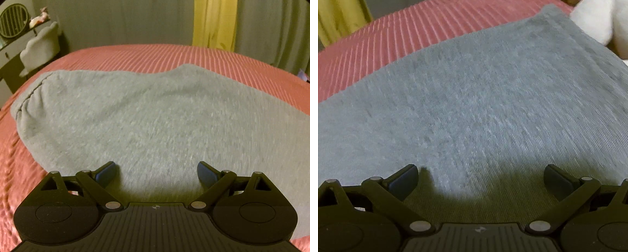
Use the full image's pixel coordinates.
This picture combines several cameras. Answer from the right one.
distance from the bedspread near x=412, y=24 to the surface at x=487, y=141? I need it in millimeters. -> 251 millimetres
Between the surface at x=461, y=52 and the surface at x=488, y=165, what's the distance? I need it in millimeters. -> 142 millimetres
Measure how far the surface at x=546, y=135 and the surface at x=336, y=122 are from each other. I need it in millimeters. -> 224 millimetres
Which is further into the scene, the surface at x=549, y=42 or the bedspread near x=412, y=24? -> the bedspread near x=412, y=24
